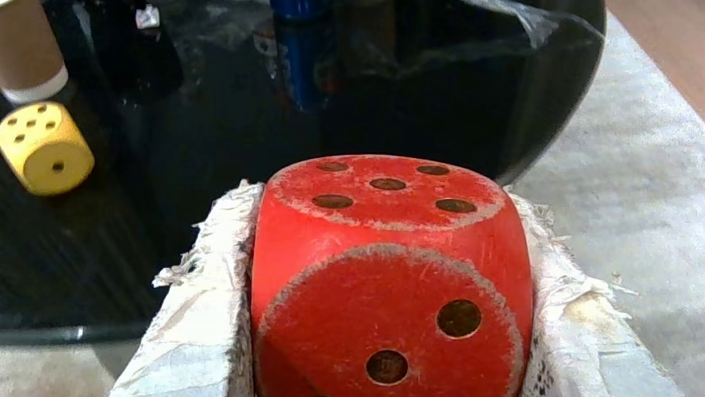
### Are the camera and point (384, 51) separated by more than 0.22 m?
Yes

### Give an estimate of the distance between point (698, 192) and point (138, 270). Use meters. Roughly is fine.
0.95 m

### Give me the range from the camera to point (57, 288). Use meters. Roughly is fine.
0.33 m

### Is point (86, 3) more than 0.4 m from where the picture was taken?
Yes

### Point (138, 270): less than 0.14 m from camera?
No

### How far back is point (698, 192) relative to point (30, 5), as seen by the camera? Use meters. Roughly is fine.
0.51 m

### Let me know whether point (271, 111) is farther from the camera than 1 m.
No

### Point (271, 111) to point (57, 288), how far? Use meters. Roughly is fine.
0.22 m

